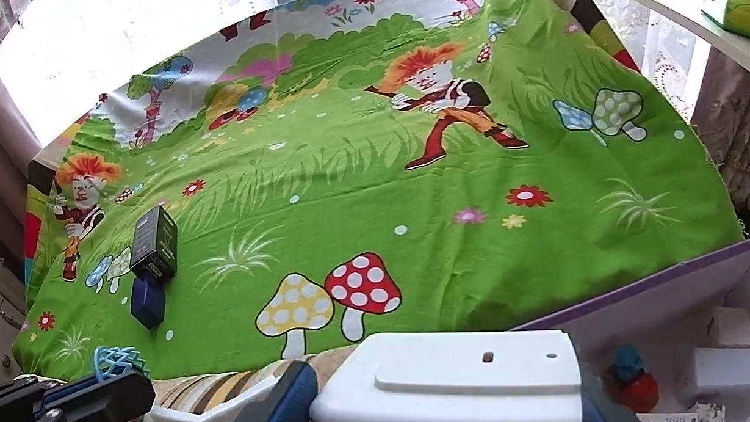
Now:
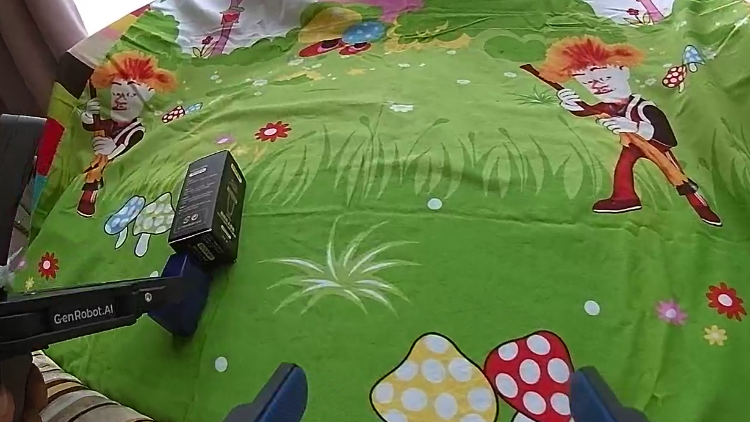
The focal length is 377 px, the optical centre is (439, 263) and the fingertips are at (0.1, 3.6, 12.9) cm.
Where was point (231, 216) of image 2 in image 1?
[168, 244]
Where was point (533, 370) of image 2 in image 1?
[357, 279]
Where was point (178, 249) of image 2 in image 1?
[137, 273]
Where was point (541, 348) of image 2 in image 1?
[362, 264]
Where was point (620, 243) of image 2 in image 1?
[426, 184]
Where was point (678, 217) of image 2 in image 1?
[482, 153]
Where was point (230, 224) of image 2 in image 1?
[169, 249]
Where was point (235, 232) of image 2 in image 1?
[173, 255]
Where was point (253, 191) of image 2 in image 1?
[183, 228]
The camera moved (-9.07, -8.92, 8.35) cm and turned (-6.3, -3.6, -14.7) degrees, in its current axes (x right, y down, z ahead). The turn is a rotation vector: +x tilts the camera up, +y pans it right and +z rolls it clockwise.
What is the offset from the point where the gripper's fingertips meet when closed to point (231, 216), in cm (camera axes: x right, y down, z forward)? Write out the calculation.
Same point in image 1: (168, 244)
Lens distortion: too large to triangulate
Depth by eye ≈ 24.3 cm
Right of the camera ≈ -15.2 cm
Down from the camera ≈ -3.4 cm
From the fingertips = (right, down, depth) - fingertips = (-15.2, -3.4, 24.3) - (0.1, 3.6, 12.9) = (-15.3, -7.0, 11.4) cm
Between the fingers? no
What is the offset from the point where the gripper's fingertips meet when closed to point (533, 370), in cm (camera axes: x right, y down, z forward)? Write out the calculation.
Same point in image 1: (357, 279)
Lens distortion: small
Corrected for the turn = (357, 279) rotated by (6.3, 3.6, 14.7) degrees = (385, 220)
Shift in y = 220 - 370 = -150 px
Pixels from centre = 220 - 263 = -43 px
Depth = (focal length · move down - pixels from centre · move ahead) / shift = (377 · (-8.92) - (-43) · 8.35) / (-150) = (-3362.84 - (-359.05)) / (-150) = -3003.79 / (-150) = 20.0 cm
Right of the camera ≈ 5.2 cm
Down from the camera ≈ 6.0 cm
From the fingertips = (right, down, depth) - fingertips = (5.2, 6.0, 20.0) - (0.1, 3.6, 12.9) = (5.1, 2.4, 7.1) cm
Between the fingers? no
